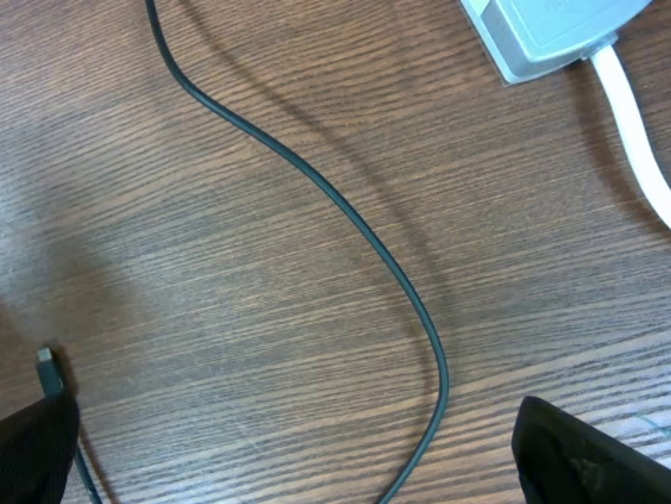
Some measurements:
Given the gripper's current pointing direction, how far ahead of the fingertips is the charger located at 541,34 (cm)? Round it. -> The along-axis distance from the fingertips to the charger located at 541,34 works out to 11 centimetres.
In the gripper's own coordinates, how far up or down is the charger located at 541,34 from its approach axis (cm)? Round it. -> The up/down move of the end effector in its own frame that lines it up with the charger located at 541,34 is 7 centimetres up.
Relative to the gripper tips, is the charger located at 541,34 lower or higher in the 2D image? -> The charger located at 541,34 is higher in the 2D image.
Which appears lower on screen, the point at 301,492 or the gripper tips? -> The point at 301,492 is lower in the 2D image.
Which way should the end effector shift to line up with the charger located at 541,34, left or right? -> Relative to my fingers, the charger located at 541,34 is on my right.
